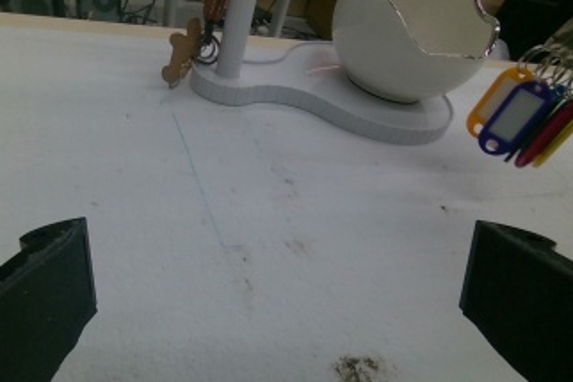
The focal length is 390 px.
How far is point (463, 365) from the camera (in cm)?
18.5
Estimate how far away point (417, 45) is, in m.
0.289
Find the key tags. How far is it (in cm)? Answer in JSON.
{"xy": [524, 112], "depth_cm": 24.9}
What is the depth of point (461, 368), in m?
0.184
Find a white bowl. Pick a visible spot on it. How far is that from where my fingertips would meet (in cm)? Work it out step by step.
Where the fingertips would meet: pixel (271, 238), depth: about 11.4 cm
White bowl: pixel (403, 45), depth: about 29.3 cm
Forward = object depth - fingertip depth = 29.3 - 11.4 = 17.9 cm
Right of the fingertips: about 11.6 cm
Down from the fingertips: about -13.6 cm
Straight-line distance = sqrt(forward^2 + right^2 + down^2) = sqrt(17.9^2 + 11.6^2 + (-13.6)^2) = 25.3 cm
